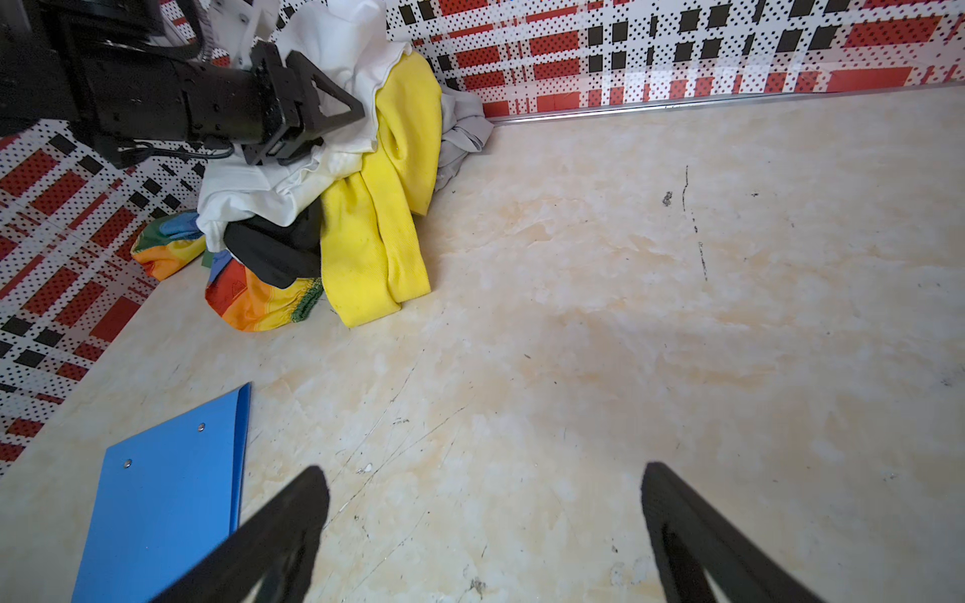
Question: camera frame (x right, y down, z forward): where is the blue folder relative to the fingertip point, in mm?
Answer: (-310, 129, 235)

